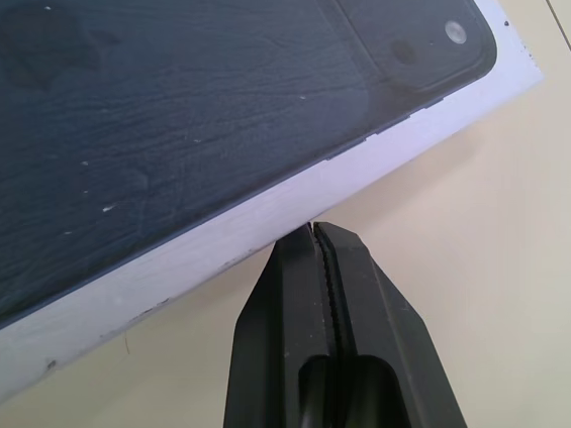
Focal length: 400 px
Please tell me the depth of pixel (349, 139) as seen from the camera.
Around 9.3 cm.
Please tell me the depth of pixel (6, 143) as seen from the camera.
Around 6.8 cm.
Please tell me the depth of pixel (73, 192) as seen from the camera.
Around 7.1 cm.
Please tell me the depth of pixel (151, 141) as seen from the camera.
Around 7.8 cm.
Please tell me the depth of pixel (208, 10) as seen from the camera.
Around 8.7 cm.
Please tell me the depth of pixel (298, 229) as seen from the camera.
Around 9.1 cm.
